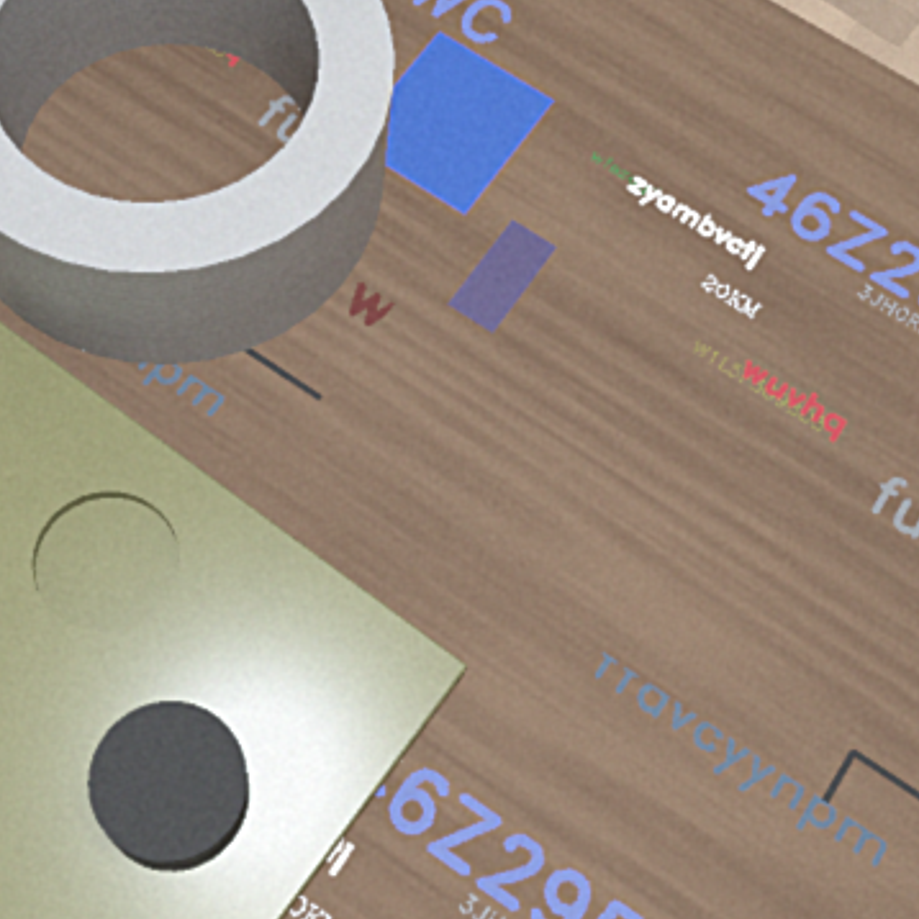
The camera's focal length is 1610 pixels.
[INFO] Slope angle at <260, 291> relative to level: 90°
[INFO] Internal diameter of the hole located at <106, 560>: 1.3 inches
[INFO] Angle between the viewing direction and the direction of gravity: 22°
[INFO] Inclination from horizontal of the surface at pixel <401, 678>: 0°
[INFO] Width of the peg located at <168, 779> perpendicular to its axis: 1.3 inches
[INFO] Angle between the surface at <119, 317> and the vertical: 0°
